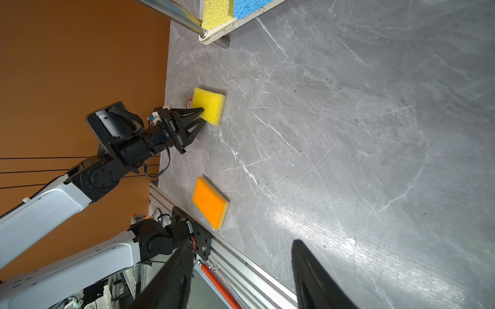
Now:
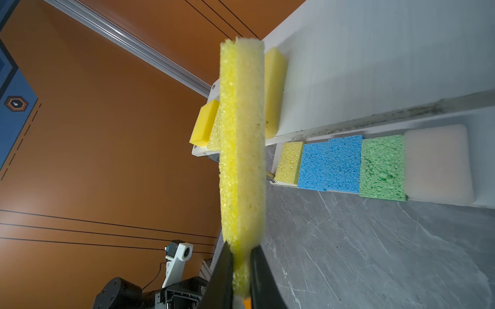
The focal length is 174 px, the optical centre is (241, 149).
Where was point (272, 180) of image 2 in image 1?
[201, 32]
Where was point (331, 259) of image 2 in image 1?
[288, 110]
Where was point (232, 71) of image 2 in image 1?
moved
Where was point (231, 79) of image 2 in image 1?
moved
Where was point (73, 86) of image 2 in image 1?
out of view
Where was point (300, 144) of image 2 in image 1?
out of view
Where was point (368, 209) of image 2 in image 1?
[337, 15]
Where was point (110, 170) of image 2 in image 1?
out of view
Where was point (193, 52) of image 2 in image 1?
out of view
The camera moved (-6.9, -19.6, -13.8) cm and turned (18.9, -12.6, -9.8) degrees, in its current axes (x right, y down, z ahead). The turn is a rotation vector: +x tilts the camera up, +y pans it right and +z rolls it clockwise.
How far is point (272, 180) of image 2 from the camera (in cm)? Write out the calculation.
Match in image 1: (201, 32)
Lens distortion: small, but non-square pixels can throw off triangulation
Depth ≈ 56.2 cm
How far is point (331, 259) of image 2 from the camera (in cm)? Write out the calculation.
Match in image 1: (288, 110)
Lens distortion: small, but non-square pixels can throw off triangulation
Depth ≈ 42.2 cm
